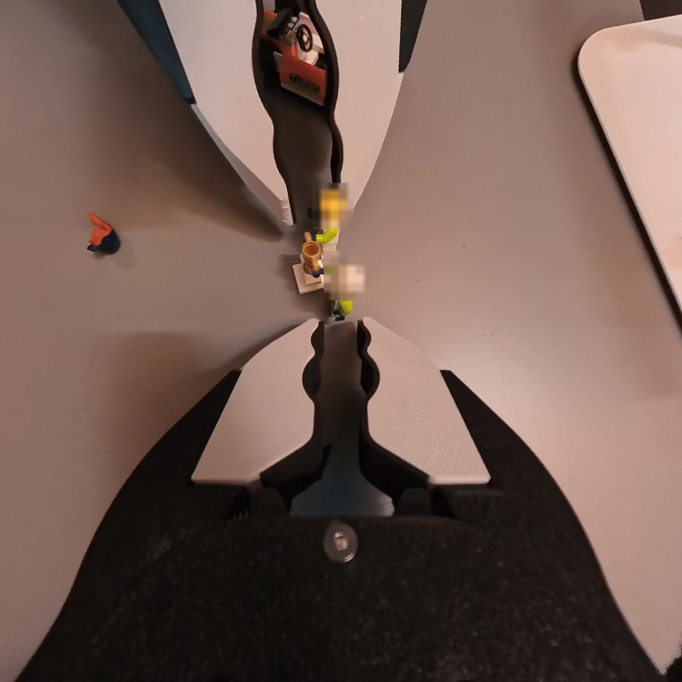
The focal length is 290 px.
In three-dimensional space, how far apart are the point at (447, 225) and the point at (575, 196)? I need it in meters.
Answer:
0.081 meters.
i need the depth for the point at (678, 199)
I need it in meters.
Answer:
0.167 meters.
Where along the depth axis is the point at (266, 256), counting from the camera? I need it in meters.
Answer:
0.159 meters.
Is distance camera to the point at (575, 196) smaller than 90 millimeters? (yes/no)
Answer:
No.
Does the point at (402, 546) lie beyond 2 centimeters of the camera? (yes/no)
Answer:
Yes.
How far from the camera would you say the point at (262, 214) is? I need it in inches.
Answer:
6.4 inches.
